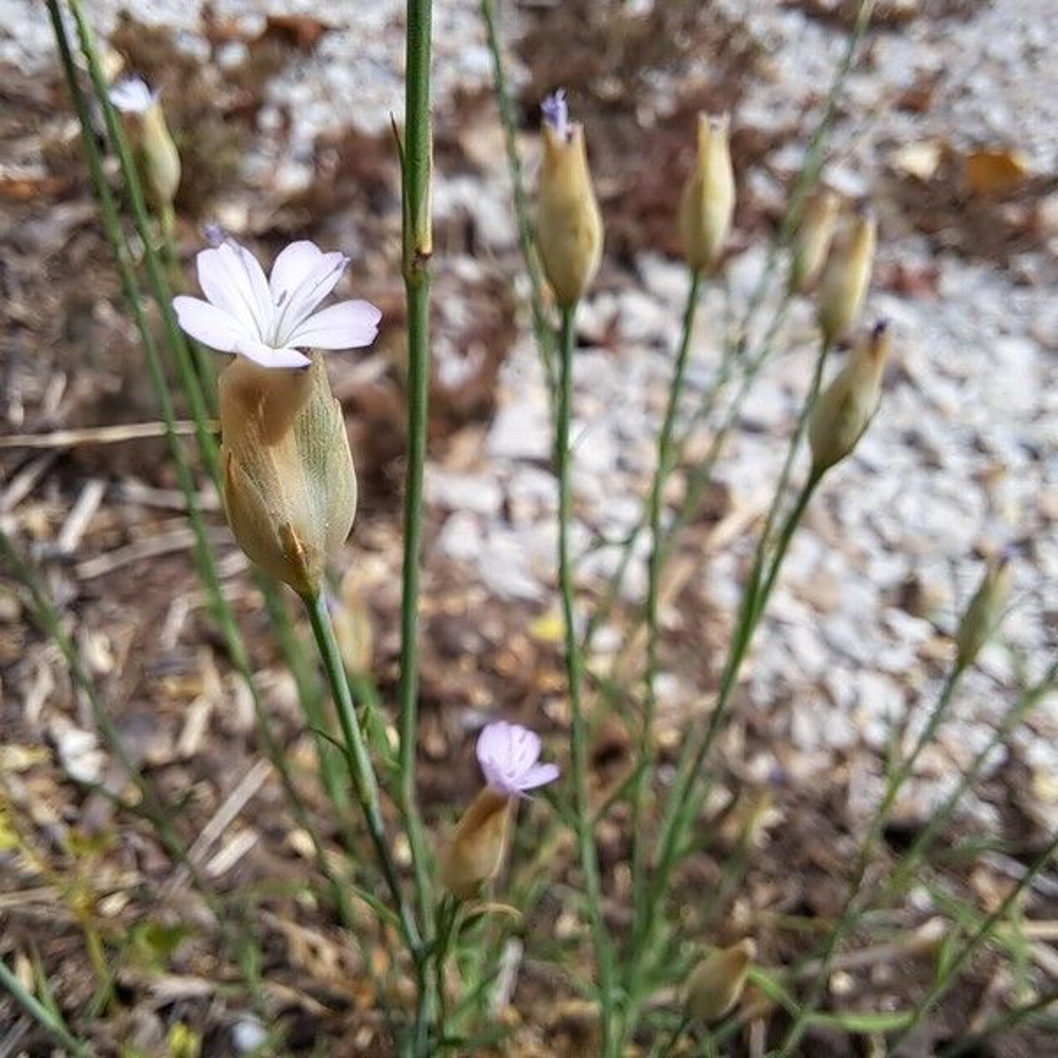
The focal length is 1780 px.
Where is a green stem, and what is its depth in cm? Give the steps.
Pixel: (577, 692)
Edge pixels: (566, 311), (609, 1057)
Apparent size = sqrt((609 - 566)**2 + (1057 - 311)**2) = 747 px
Actual size ~ 6.5 cm
Depth = focal length * actual size / apparent size = 1780 * 6.5 / 747 = 15.5 cm
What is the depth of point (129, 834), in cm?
19.9
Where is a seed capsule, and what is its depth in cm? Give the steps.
Pixel: (286, 469)
Edge pixels: (270, 371), (305, 596)
Apparent size = sqrt((305 - 270)**2 + (596 - 371)**2) = 228 px
Actual size ~ 1.3 cm
Depth = focal length * actual size / apparent size = 1780 * 1.3 / 228 = 10.1 cm
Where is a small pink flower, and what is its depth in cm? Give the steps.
Pixel: (274, 305)
Edge pixels: (173, 298), (381, 316)
Apparent size = sqrt((381 - 173)**2 + (316 - 298)**2) = 209 px
Actual size ~ 1.1 cm
Depth = focal length * actual size / apparent size = 1780 * 1.1 / 209 = 9.4 cm
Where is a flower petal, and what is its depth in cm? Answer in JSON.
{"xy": [339, 327], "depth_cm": 9.4}
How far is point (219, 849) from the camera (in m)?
0.204
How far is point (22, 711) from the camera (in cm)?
21.2
